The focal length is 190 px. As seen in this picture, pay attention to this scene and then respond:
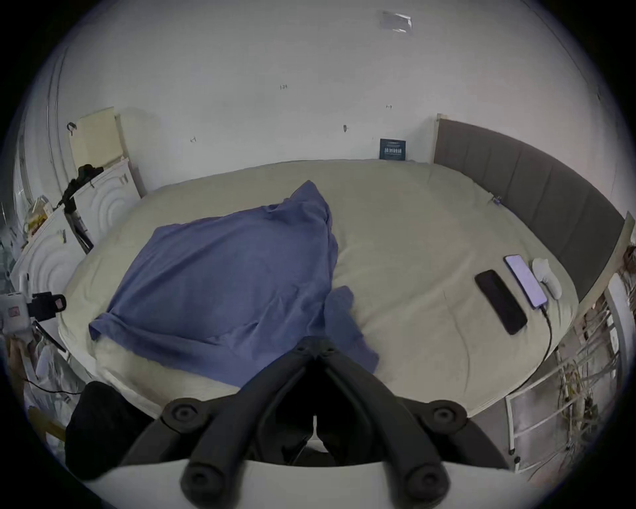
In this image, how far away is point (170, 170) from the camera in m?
1.018

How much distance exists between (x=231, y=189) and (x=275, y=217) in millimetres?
420

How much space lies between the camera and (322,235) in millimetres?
399

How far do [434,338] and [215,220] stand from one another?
0.599 m

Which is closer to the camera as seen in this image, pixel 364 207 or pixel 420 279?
pixel 420 279

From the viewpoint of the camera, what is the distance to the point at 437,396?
168 millimetres

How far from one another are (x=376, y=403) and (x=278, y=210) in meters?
0.456

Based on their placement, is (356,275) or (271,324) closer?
(271,324)

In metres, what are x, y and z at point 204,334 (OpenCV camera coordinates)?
(-0.188, 0.131, 0.257)

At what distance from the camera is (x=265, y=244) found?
0.413 m

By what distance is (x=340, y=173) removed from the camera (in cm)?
77.7

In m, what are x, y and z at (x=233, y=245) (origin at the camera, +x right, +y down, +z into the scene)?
(-0.201, -0.022, 0.420)

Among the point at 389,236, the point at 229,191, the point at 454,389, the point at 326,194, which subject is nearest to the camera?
the point at 454,389

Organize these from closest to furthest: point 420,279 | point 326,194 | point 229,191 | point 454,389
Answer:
point 454,389 → point 420,279 → point 326,194 → point 229,191

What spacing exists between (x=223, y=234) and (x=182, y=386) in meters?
0.361

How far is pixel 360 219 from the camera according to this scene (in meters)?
0.470

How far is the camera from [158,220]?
58.4cm

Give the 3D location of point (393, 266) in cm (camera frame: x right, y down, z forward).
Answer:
(14.5, 2.2, 34.5)

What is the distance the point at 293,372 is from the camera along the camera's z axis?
0.071 metres

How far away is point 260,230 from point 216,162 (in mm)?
967

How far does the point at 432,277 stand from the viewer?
1.035 feet

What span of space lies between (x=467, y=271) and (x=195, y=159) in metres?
1.502

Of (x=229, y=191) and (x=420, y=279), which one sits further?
(x=229, y=191)
